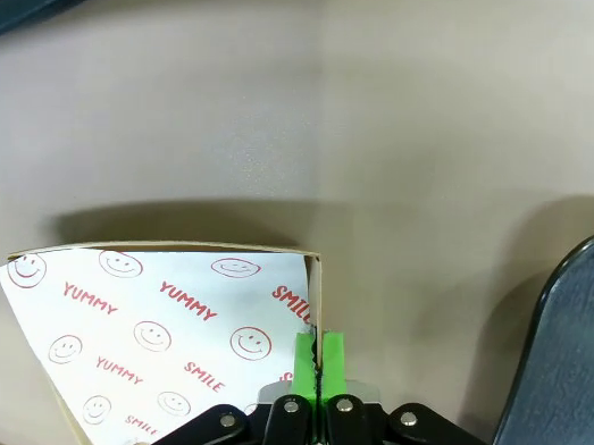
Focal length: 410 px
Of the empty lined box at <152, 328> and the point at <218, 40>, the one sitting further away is the empty lined box at <152, 328>.
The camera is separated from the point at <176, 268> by 14.6 centimetres.
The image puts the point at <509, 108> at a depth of 12.7 centimetres.
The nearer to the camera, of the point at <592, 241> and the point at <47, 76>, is the point at <592, 241>.
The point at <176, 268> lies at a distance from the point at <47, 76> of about 9.9 centimetres.
